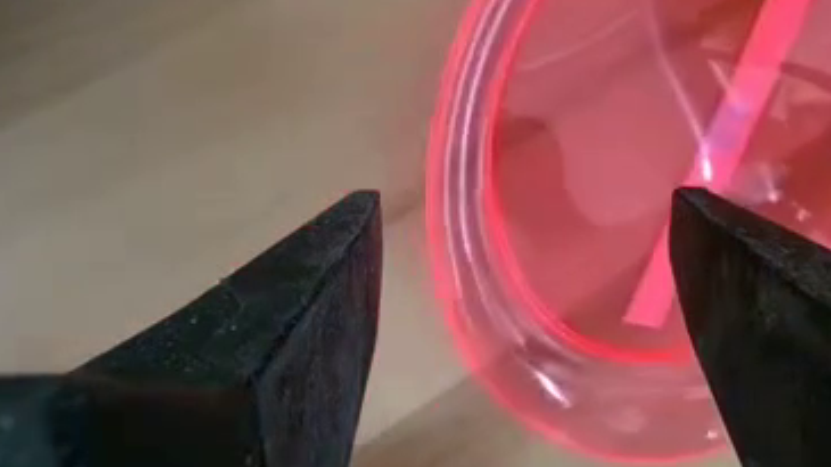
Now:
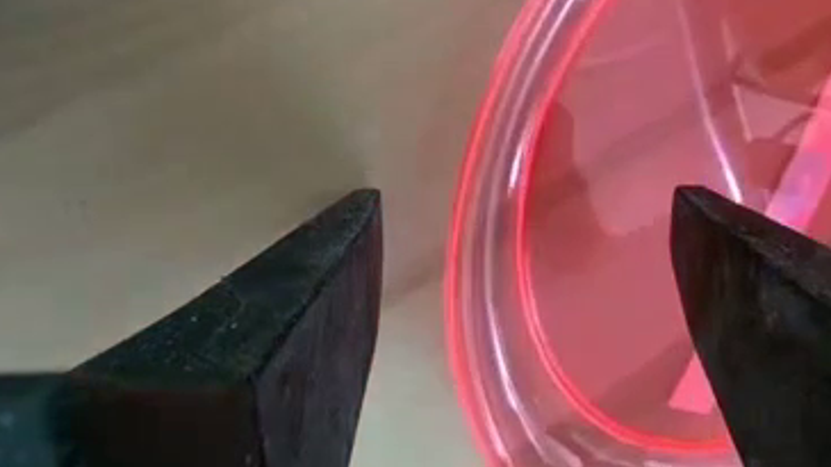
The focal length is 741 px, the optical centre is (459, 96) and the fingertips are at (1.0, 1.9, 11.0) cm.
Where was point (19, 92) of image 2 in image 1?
[84, 53]
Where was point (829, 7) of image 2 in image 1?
out of view
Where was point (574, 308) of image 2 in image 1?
[539, 234]
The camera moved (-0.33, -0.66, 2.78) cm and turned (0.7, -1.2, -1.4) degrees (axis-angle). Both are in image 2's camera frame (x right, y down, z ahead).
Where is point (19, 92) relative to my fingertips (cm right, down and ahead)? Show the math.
Same point in image 1: (84, 53)
Lens distortion: small
Without the rotation = (84, 53) rotated by (-0.7, 1.2, 1.4) degrees = (105, 54)
Disparity in x = 105 - 19 = 86 px
Pixels from centre = 105 - 459 = -354 px
Depth = (focal length * move right - pixels from centre * move ahead) / disparity = (741 * (-0.33) - (-354) * 2.78) / 86 = (-244.53 - (-984.12)) / 86 = 739.59 / 86 = 8.6 cm
Right of the camera = (x - centre x) * depth / focal length = (19 - 459) * 8.6 / 741 = -5.1 cm
Down from the camera = (y - centre y) * depth / focal length = (92 - 96) * 8.6 / 741 = 0.0 cm
Offset = (right, down, depth) - fingertips = (-5.1, 0.0, 8.6) - (1.0, 1.9, 11.0) = (-6.1, -1.9, -2.4) cm
Between the fingers? no
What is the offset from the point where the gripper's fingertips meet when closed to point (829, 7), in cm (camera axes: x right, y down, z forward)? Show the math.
Same point in image 1: out of view, so can't triangulate
Estimated depth ~ 13.7 cm
Right of the camera = (x - centre x) * depth / focal length = (829 - 459) * 13.7 / 741 = 6.8 cm
Down from the camera = (y - centre y) * depth / focal length = (7 - 96) * 13.7 / 741 = -1.6 cm
Offset = (right, down, depth) - fingertips = (6.8, -1.6, 13.7) - (1.0, 1.9, 11.0) = (5.8, -3.5, 2.7) cm
Between the fingers? no
